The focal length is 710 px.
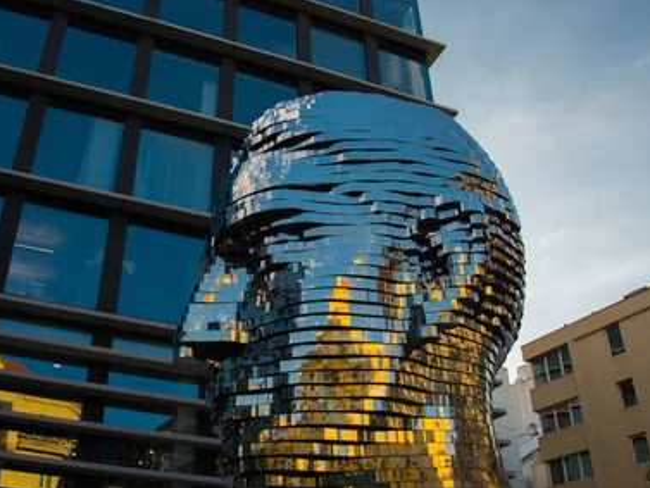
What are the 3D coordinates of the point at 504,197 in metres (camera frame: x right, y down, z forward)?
(1.18, -0.31, 4.86)

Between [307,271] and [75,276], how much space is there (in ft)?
55.3

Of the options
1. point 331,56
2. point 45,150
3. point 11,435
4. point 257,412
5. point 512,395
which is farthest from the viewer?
point 512,395

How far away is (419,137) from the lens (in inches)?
188

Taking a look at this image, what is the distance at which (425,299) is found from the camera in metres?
4.21

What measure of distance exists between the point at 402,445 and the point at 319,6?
2593cm

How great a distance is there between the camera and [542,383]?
1288 inches

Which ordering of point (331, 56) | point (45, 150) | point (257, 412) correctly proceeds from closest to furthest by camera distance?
point (257, 412) → point (45, 150) → point (331, 56)

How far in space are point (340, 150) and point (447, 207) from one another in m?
0.76

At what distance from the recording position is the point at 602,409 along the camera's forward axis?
29.1 m

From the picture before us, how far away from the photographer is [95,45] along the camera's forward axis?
77.0 feet

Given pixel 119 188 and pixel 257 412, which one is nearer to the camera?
pixel 257 412

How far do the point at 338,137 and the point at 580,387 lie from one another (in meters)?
28.7

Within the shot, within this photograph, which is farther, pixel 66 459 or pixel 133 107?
pixel 133 107

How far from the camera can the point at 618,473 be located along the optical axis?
27.8 metres

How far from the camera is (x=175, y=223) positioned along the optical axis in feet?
71.1

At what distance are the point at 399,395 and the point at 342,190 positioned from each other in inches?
51.7

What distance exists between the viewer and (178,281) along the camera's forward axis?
20725mm

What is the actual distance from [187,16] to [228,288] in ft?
75.2

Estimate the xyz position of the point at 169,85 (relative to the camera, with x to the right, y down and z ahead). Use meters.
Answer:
(-5.27, -5.38, 23.83)

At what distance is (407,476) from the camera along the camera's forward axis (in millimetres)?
3701

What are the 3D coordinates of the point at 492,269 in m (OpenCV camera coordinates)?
(1.02, 0.16, 4.50)
